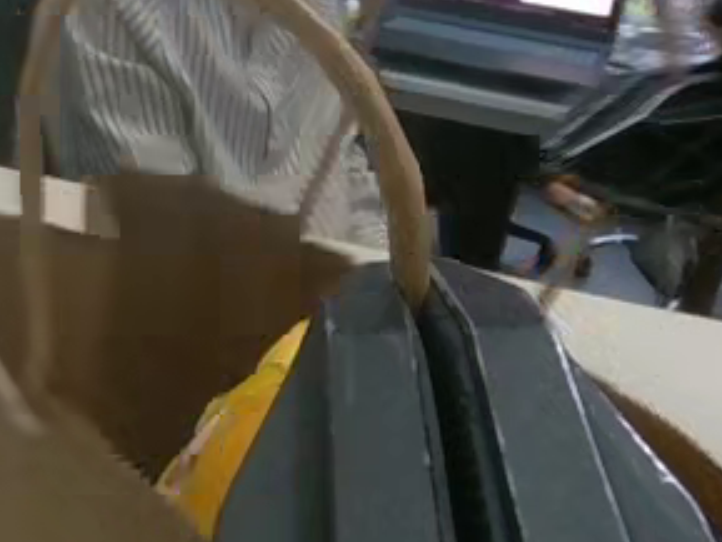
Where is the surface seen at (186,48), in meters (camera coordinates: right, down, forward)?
(-0.163, -0.207, 0.894)

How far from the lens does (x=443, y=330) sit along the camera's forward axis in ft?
0.269

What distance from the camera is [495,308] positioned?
8.2 centimetres

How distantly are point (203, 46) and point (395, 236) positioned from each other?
848 millimetres

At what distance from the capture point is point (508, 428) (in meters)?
0.069

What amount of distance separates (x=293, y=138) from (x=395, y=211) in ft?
2.871

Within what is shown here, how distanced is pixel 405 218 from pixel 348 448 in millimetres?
32

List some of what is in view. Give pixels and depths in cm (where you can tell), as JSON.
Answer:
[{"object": "paper bag", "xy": [3, 540]}, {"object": "person", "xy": [228, 43], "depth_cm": 91.8}]

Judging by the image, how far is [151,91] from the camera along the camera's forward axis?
880 mm

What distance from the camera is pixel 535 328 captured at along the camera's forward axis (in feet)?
0.259

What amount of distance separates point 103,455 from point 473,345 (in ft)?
0.363

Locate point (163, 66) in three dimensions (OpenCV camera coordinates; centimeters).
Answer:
(-18.0, -18.7, 87.4)

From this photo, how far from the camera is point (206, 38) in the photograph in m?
0.902

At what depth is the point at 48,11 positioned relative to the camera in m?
0.172

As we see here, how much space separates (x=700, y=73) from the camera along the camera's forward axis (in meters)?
0.244
